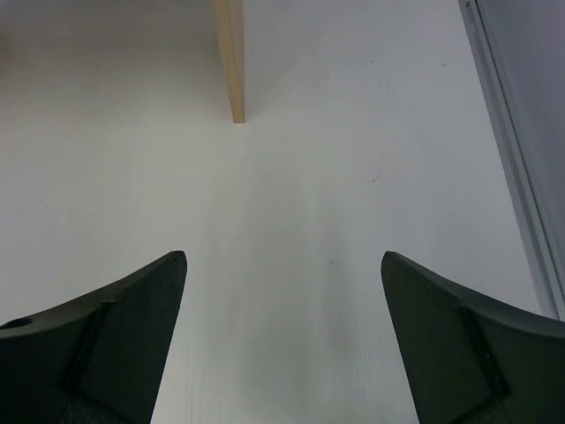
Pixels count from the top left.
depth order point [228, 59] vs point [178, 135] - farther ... Point [178, 135].
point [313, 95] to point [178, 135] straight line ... 7.8 inches.
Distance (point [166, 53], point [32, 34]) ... 8.3 inches.
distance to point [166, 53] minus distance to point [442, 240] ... 3.5 inches.
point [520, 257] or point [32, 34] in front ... Point [520, 257].
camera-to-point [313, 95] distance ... 19.7 inches.
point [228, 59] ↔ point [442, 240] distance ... 13.0 inches.
